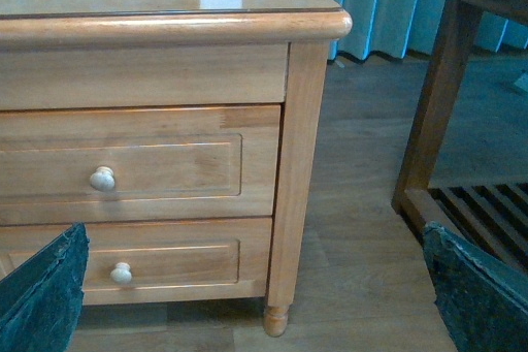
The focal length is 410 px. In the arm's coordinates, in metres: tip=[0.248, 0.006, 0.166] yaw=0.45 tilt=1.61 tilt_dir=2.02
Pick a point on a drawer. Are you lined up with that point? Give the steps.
Drawer: at (5, 167)
Going straight down, the gripper lands: below the picture
Offset right in the picture ≈ -0.231 m
Offset up in the picture ≈ 0.287 m
Picture right, in the arm's axes = (cos(yaw), sin(yaw)) = (cos(0.45), sin(0.45)) = (0.900, 0.435)
Picture up, in the arm's axes = (-sin(yaw), cos(yaw)) = (-0.435, 0.900)
Move = offset right × picture right + offset up × picture up = -0.231 × (0.900, 0.435) + 0.287 × (-0.435, 0.900) = (-0.333, 0.158) m
Target = tip + move = (0.248, 0.006) + (-0.333, 0.158) = (-0.085, 0.164) m
Length of the move = √((-0.333)² + 0.158²) = 0.369 m
Lined up (within 0.02 m)? 0.369 ≥ 0.02, so no
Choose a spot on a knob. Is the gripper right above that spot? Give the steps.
Knob: at (102, 180)
Going straight down, the gripper lands: below the picture
Offset right in the picture ≈ -0.126 m
Offset up in the picture ≈ 0.272 m
Picture right, in the arm's axes = (cos(yaw), sin(yaw)) = (cos(0.45), sin(0.45)) = (0.900, 0.435)
Picture up, in the arm's axes = (-sin(yaw), cos(yaw)) = (-0.435, 0.900)
Move = offset right × picture right + offset up × picture up = -0.126 × (0.900, 0.435) + 0.272 × (-0.435, 0.900) = (-0.232, 0.190) m
Target = tip + move = (0.248, 0.006) + (-0.232, 0.190) = (0.016, 0.196) m
Length of the move = √((-0.232)² + 0.190²) = 0.300 m
Lined up (within 0.02 m)? 0.300 ≥ 0.02, so no
